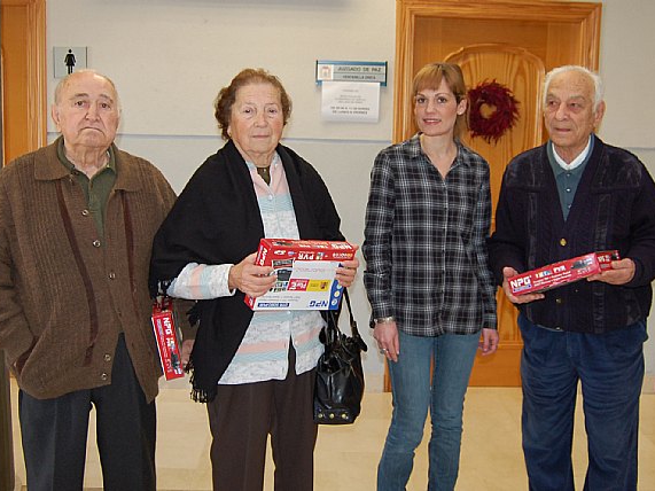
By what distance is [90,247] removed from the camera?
1993 mm

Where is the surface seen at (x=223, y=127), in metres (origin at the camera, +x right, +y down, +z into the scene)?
(-0.32, -0.36, 2.18)

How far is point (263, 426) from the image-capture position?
6.81ft

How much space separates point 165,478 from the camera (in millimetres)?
3162

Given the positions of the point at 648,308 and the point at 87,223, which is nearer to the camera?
the point at 87,223

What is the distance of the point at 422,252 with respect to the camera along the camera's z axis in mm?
2372

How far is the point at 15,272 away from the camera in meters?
2.00

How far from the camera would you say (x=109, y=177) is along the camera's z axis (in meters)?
2.10

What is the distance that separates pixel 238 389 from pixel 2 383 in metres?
1.15

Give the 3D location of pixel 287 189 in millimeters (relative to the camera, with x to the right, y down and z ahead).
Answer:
(-121, -167, 2148)

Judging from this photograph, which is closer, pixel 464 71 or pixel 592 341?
pixel 592 341

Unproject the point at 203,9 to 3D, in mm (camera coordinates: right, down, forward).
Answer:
(-694, -1321, 3999)

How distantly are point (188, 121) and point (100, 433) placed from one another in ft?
7.74

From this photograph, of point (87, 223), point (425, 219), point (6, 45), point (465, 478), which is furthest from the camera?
point (6, 45)

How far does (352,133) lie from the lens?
4148 millimetres

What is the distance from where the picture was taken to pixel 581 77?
2.34 meters

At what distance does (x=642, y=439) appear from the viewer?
12.1ft

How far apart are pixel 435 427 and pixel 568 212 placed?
86 cm

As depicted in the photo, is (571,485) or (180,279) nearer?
(180,279)

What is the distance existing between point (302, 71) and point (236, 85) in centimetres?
204

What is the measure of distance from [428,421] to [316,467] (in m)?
0.86

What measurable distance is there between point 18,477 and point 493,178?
3.05 m

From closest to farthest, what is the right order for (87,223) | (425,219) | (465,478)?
(87,223) < (425,219) < (465,478)
